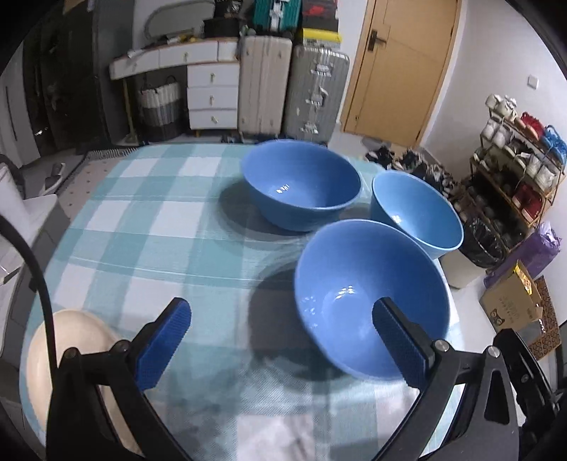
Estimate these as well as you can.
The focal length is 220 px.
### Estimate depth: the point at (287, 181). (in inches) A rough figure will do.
Close to 14 inches.

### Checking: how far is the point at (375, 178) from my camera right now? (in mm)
I'd estimate 293 millimeters.

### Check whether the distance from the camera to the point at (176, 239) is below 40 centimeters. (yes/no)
yes

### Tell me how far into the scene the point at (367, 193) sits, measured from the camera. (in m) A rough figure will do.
That's 0.42 meters.

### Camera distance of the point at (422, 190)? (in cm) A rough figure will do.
That's 32 centimeters.

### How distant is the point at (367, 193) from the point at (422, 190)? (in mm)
Around 120 millimeters, point to point.

